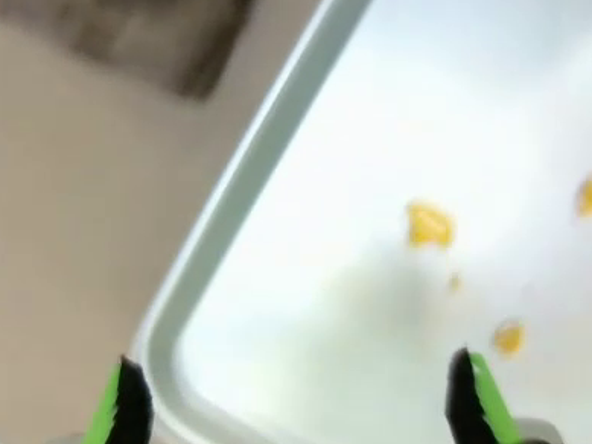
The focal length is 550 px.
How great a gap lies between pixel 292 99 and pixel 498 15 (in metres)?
0.098

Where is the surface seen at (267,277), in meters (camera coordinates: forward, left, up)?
(0.249, 0.013, -0.025)

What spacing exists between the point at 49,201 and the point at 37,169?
1.8 centimetres

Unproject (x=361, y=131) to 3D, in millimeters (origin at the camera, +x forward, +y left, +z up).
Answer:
(237, -29, 39)

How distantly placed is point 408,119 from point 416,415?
0.438ft

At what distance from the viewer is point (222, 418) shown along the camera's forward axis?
10.01 inches

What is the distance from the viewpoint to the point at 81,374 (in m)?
0.266

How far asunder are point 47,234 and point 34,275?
0.025 meters

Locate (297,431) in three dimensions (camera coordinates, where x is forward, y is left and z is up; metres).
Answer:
(0.251, -0.002, -0.099)

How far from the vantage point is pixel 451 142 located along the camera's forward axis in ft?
0.752

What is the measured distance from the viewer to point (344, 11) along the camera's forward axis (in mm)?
227

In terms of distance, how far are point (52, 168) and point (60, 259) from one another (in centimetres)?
4.7

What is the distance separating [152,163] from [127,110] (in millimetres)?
29

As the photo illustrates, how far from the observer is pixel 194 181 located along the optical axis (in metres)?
0.248

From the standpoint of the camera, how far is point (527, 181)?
0.736ft

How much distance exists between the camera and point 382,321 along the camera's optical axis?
24.1 cm

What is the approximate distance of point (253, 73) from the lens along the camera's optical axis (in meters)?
0.241

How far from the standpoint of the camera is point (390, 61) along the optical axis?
231 millimetres
